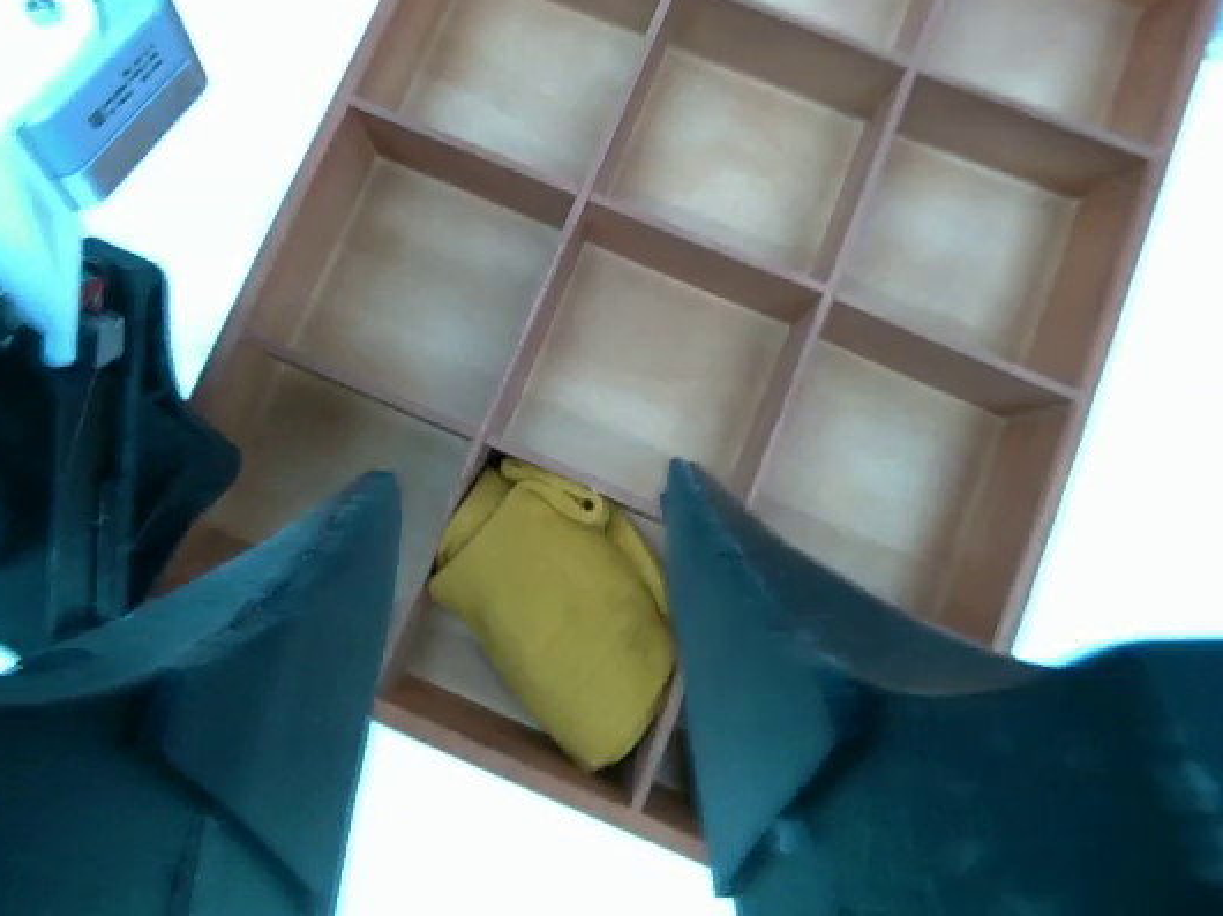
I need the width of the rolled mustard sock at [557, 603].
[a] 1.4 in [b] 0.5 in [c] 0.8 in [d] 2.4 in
d

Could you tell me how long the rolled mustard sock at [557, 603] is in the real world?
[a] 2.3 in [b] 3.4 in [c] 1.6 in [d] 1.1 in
b

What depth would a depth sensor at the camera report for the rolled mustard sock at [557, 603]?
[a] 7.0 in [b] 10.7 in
b

